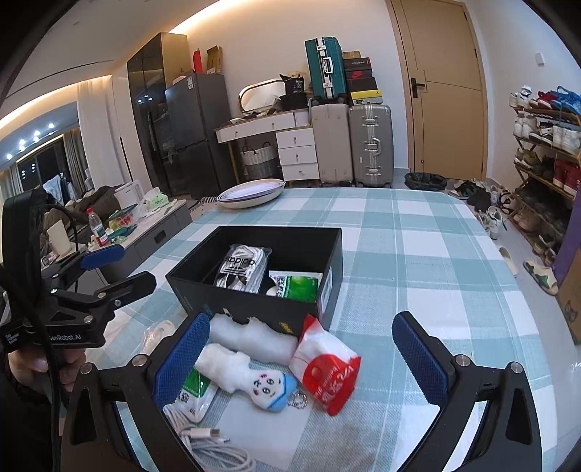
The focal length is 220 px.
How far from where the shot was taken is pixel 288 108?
6.142 ft

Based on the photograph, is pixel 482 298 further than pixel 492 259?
No

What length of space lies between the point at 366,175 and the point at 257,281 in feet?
6.33

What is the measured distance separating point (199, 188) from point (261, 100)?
1357 millimetres

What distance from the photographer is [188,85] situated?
176.5 cm

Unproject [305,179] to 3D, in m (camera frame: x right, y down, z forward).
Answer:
(0.047, -0.739, 2.210)

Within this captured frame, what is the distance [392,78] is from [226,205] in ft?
7.36

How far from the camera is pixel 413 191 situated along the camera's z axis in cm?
57.8

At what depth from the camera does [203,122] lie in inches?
79.70

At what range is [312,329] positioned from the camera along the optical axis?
18.6 centimetres

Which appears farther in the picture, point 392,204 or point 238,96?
point 238,96

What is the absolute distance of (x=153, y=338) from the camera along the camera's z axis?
0.704ft

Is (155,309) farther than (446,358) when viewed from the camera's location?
Yes

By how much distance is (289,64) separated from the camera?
1.81 meters

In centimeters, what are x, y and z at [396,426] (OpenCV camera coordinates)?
(8.4, 15.5, 13.8)

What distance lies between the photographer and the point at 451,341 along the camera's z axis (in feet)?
0.64

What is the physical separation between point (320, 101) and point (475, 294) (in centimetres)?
210.1

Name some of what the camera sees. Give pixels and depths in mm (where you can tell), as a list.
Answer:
- white foam block (254,336): 209 mm
- black box (327,287)
- green bag (193,394): 165 mm
- red-and-white packet (325,365): 164 mm
- white charging cable (214,441)
- small plush doll (247,374): 179 mm
